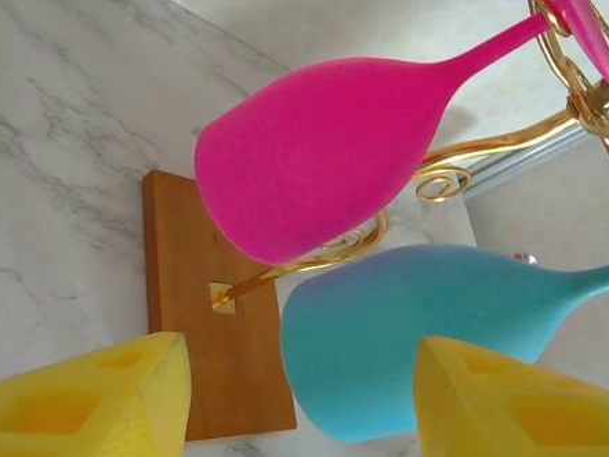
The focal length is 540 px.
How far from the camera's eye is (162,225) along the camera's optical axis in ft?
1.41

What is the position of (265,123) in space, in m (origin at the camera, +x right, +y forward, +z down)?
(-0.017, 0.237, -0.046)

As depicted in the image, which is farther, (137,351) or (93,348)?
(93,348)

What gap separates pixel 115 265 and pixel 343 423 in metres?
0.24

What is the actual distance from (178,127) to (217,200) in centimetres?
28.7

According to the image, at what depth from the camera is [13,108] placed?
398 millimetres

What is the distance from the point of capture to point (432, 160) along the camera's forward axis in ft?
0.96

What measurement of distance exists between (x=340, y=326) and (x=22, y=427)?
17.0 centimetres

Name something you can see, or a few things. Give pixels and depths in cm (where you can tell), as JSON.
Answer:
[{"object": "teal bowl", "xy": [413, 329]}, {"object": "pink bowl", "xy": [321, 158], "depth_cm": 22.4}]

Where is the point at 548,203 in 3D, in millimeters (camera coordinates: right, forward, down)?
(400, 884, -41)

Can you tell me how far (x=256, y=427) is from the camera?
0.42 m

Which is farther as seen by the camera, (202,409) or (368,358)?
(202,409)

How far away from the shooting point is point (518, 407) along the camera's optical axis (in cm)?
7.0

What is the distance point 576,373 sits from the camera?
2.598 feet

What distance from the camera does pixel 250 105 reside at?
251 mm

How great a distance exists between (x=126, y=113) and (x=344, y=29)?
0.31 metres

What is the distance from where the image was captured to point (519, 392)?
0.07 metres
